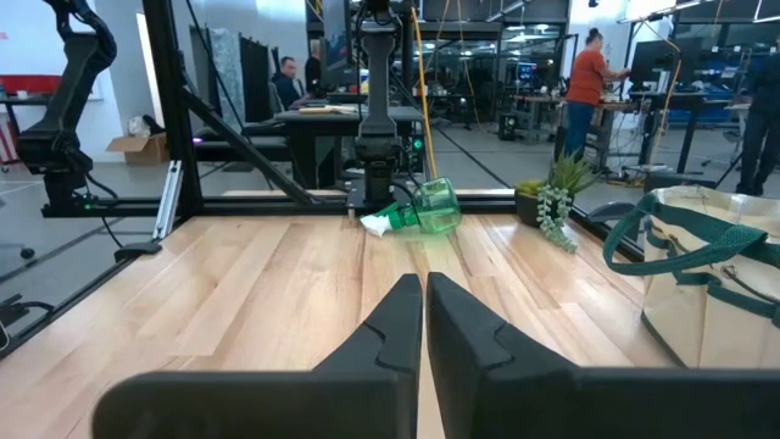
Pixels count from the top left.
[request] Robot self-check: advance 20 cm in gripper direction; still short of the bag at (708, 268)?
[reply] No
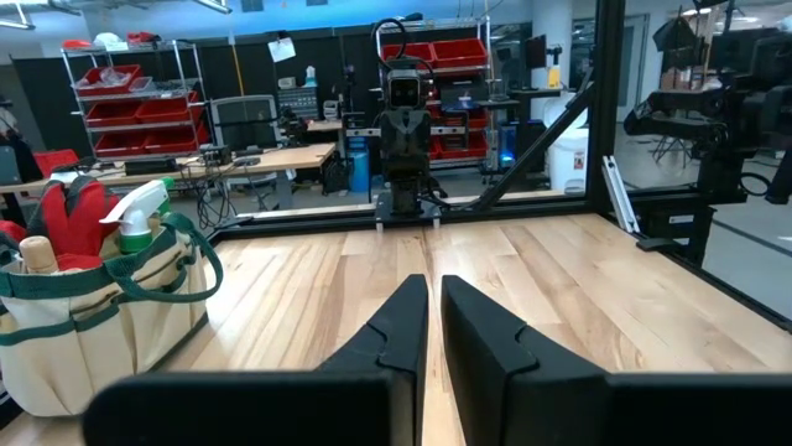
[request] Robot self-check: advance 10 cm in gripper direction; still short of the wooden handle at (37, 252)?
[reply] Yes
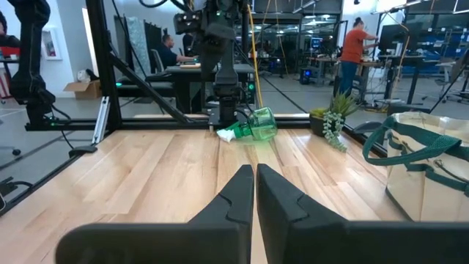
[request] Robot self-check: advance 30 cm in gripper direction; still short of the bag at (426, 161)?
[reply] No
